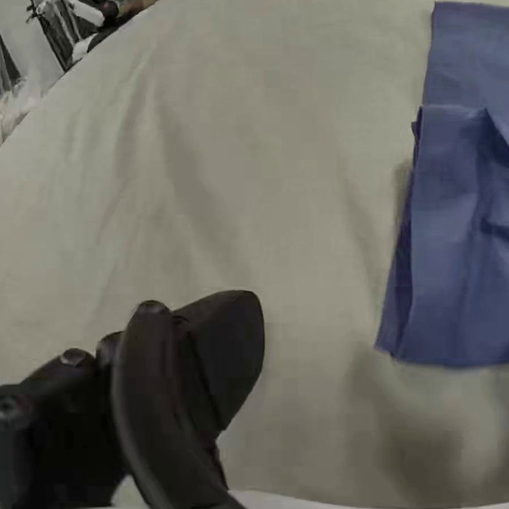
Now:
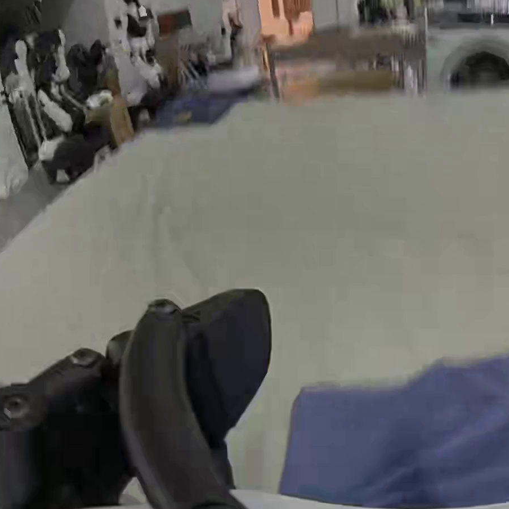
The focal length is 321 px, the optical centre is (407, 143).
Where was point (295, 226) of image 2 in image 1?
[337, 67]
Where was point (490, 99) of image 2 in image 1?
out of view
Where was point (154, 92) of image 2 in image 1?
out of view
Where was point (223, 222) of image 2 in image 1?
[226, 69]
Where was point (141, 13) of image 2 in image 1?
out of view
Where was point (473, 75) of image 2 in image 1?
out of view
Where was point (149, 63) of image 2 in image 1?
out of view
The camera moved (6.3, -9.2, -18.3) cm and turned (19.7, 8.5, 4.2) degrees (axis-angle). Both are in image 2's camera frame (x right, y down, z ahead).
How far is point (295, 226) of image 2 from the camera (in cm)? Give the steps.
In image 1: (337, 67)
Lens distortion: too large to triangulate
Estimated depth ≈ 46.0 cm
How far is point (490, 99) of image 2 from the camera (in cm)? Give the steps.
In image 1: out of view, so can't triangulate
Estimated depth ≈ 102.9 cm
